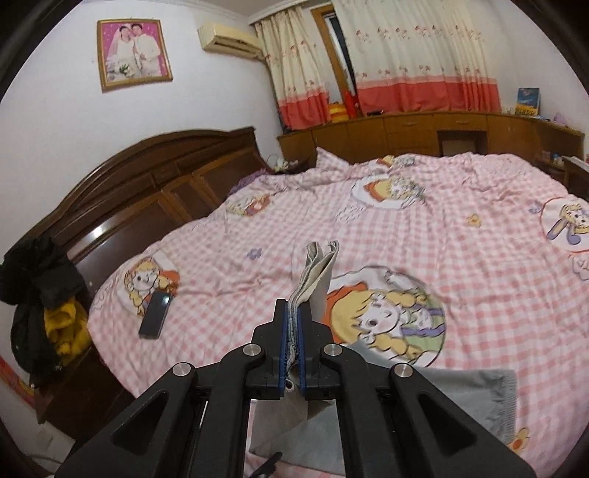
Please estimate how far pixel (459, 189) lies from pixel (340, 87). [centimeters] roughly 220.2 centimeters
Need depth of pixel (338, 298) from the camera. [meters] roughly 0.481 meters
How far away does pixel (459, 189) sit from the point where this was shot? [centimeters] roughly 62.1 centimeters
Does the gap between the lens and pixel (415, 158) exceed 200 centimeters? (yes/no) no
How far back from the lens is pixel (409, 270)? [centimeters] roughly 45.8 centimeters
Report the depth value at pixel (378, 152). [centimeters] roughly 201.7 centimeters
